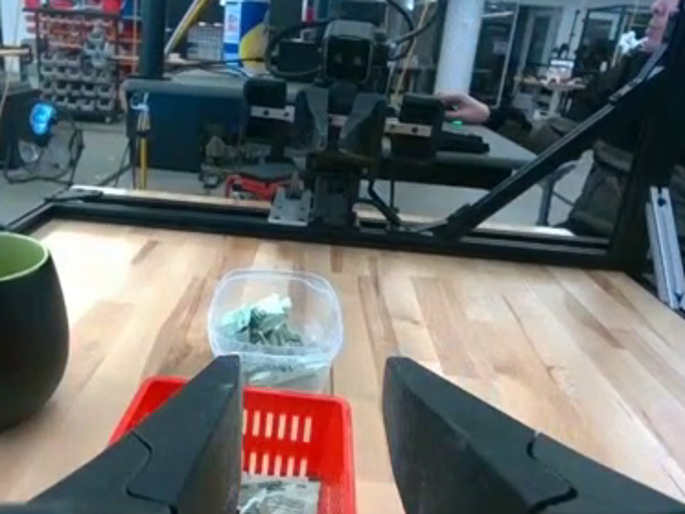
The point at (x=52, y=280) further away than the point at (x=109, y=271)?

no

The point at (x=58, y=104) further away than the point at (x=496, y=494)?

yes

The point at (x=89, y=367) further away than the point at (x=496, y=0)?

no

